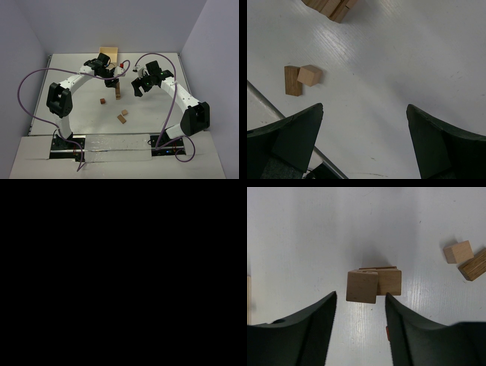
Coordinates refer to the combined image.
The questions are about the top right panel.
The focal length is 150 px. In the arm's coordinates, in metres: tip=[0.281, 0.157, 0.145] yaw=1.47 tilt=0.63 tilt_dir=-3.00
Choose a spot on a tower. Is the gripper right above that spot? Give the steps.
Tower: at (331, 6)
Going straight down, the gripper lands at: (379, 79)
Gap right in the image ~ -0.061 m
Gap up in the image ~ 0.112 m
Image right, in the arm's axes = (cos(yaw), sin(yaw)) = (cos(1.47), sin(1.47)) = (0.101, 0.995)
Image up, in the arm's axes = (-sin(yaw), cos(yaw)) = (-0.995, 0.101)
Move = gap right * image right + gap up * image up = -0.061 * (0.101, 0.995) + 0.112 * (-0.995, 0.101) = (-0.118, -0.049) m
Goal = tip + move = (0.281, 0.157) + (-0.118, -0.049) = (0.163, 0.108) m
Distance to move = sqrt((-0.118)**2 + (-0.049)**2) = 0.128 m
Lined up (within 0.02 m)? 0.128 >= 0.02, so no
